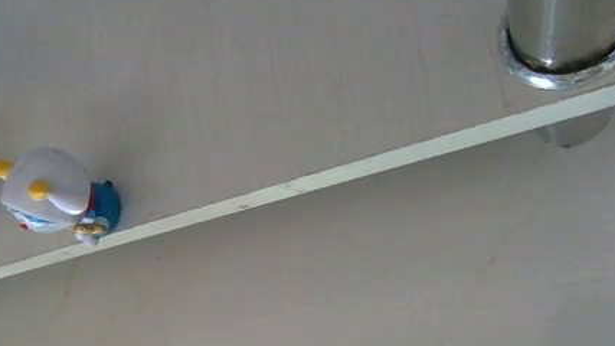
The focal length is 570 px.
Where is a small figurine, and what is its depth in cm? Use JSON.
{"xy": [52, 195], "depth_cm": 17.7}
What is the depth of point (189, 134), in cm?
20.0
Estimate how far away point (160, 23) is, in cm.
21.5
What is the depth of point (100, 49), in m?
0.231
